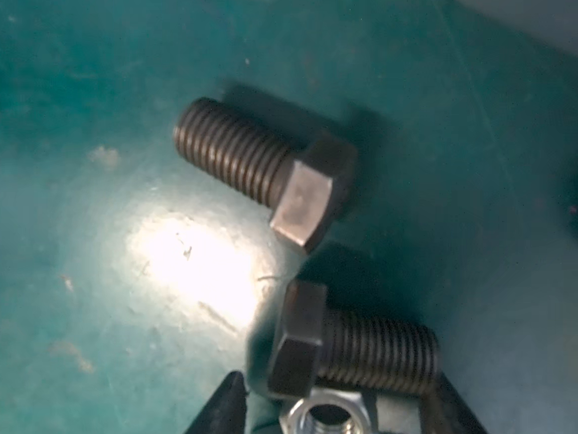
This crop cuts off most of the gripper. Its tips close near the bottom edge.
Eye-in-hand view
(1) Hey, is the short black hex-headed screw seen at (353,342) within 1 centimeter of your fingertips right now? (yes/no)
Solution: no
